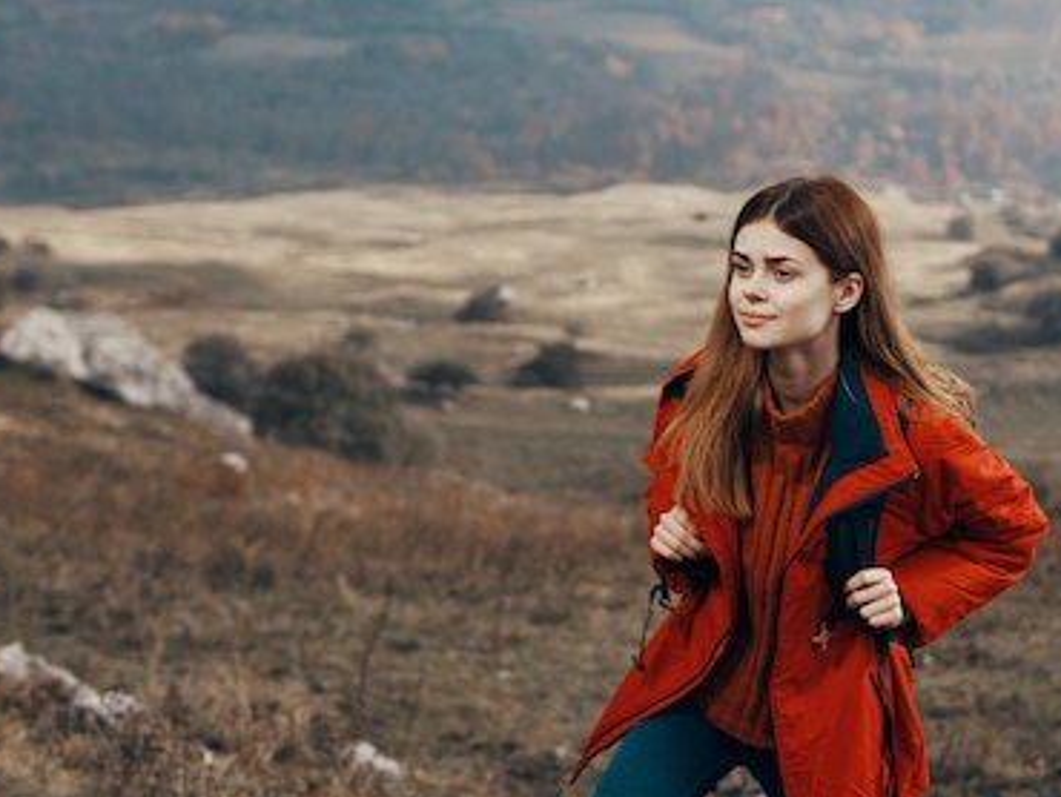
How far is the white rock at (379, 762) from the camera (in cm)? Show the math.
Edge pixels: (346, 749), (404, 769)
Real span ≈ 27.3 cm
Span in pixels = √((404 − 346)² + (769 − 749)²) = 61 px
Focal length ≈ 1510 px
Distance = focal length × real span / span in pixels = 1510 × 27.3 / 61 = 675.8 cm
